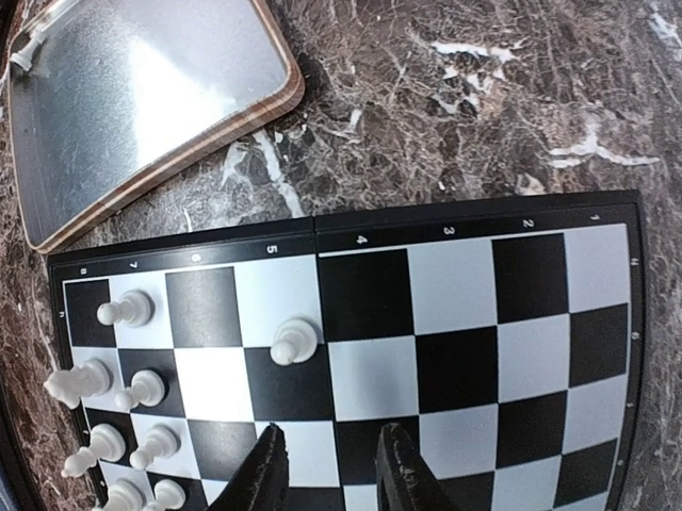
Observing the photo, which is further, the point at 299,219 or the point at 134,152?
the point at 134,152

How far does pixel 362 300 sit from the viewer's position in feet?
0.425

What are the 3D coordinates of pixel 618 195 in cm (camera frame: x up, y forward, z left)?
(2.5, 11.8, -12.0)

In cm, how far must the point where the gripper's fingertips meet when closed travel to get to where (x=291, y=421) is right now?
4.4

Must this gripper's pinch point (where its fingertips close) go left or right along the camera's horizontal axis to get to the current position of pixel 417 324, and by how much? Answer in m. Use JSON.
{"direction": "right", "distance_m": 0.031}

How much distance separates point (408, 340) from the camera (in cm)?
12.8

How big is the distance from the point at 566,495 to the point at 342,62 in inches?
8.79

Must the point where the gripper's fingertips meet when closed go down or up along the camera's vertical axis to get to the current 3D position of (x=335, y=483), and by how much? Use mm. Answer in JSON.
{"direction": "down", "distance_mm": 42}

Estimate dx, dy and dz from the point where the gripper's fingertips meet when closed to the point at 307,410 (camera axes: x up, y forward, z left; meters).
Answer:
(-0.007, 0.038, 0.009)

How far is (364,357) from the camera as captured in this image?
0.424ft

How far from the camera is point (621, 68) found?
0.428ft

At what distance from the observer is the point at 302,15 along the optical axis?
14.9 centimetres

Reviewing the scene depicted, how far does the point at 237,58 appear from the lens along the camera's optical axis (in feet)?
0.495

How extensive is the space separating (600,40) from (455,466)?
218mm

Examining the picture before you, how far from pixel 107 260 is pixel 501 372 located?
0.171 meters

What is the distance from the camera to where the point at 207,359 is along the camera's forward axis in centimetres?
13.6

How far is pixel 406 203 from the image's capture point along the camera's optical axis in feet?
0.473

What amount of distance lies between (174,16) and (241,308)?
0.159m

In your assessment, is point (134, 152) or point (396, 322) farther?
point (134, 152)

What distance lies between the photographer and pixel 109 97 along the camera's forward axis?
15.9 centimetres

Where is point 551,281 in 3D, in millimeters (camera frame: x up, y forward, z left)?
(-10, 121, -84)

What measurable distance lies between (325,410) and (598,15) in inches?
9.46

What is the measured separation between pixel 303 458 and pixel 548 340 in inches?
4.22

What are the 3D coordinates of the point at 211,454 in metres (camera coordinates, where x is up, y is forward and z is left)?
(-0.086, 0.136, 0.052)
